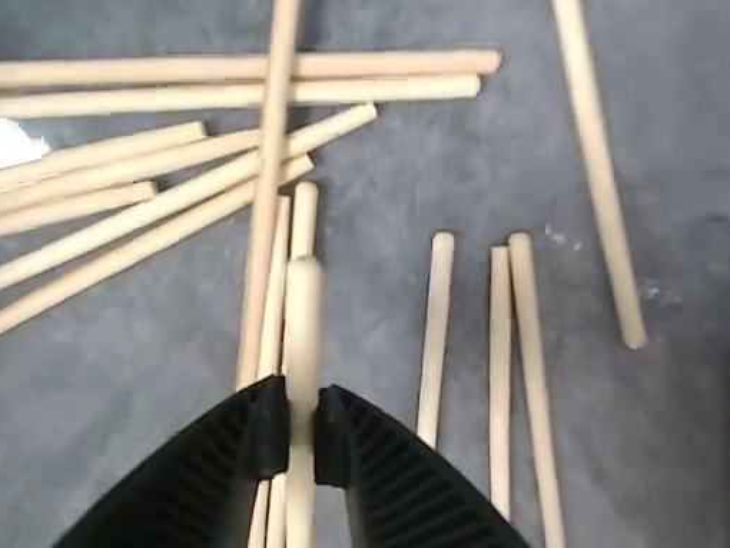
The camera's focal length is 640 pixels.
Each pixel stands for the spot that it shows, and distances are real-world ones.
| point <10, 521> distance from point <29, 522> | 0.005 m. |
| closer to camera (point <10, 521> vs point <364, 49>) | Point <364, 49>. |
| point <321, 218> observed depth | 0.172 m. |
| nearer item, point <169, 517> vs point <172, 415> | Point <169, 517>. |
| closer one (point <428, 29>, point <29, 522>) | Point <428, 29>. |
